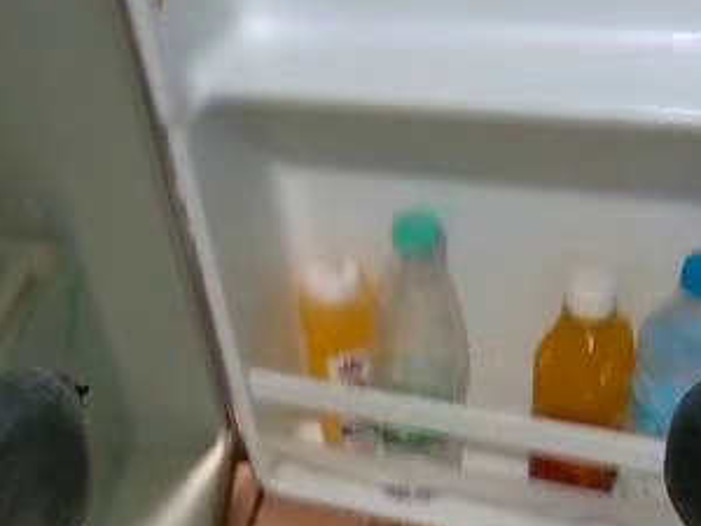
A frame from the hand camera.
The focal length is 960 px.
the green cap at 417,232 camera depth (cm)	56.8
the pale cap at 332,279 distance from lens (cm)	60.8
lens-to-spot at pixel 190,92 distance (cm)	51.9
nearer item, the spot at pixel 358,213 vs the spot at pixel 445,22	spot at pixel 445,22
